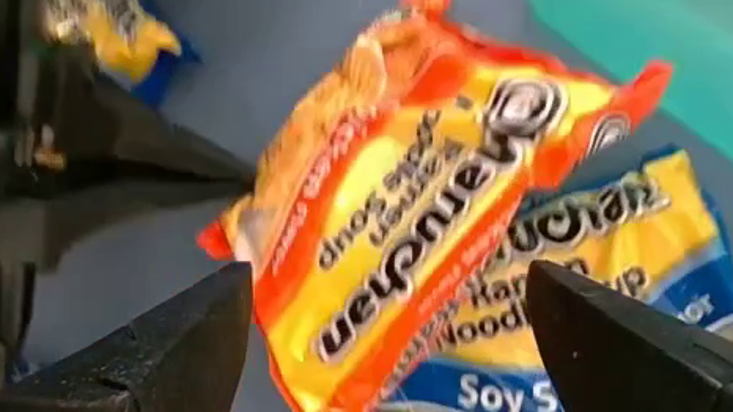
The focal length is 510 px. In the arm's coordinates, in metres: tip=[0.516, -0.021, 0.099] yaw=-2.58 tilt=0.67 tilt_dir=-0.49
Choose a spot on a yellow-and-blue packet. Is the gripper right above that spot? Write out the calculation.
Yellow-and-blue packet: at (496, 334)
Spot straight below the gripper: (434, 294)
Error right in the image ≈ 0.011 m
Error up in the image ≈ -0.012 m
Image right, in the arm's axes = (cos(yaw), sin(yaw)) = (cos(-2.58), sin(-2.58)) = (-0.846, -0.533)
Image up, in the arm's axes = (-sin(yaw), cos(yaw)) = (0.533, -0.846)
Move = error right * image right + error up * image up = 0.011 * (-0.846, -0.533) + (-0.012) * (0.533, -0.846) = (-0.016, 0.004) m
New position = tip + move = (0.516, -0.021) + (-0.016, 0.004) = (0.500, -0.017) m
Distance to move = sqrt((-0.016)^2 + 0.004^2) = 0.016 m
Lined up (within 0.02 m)? 0.016 < 0.02, so yes
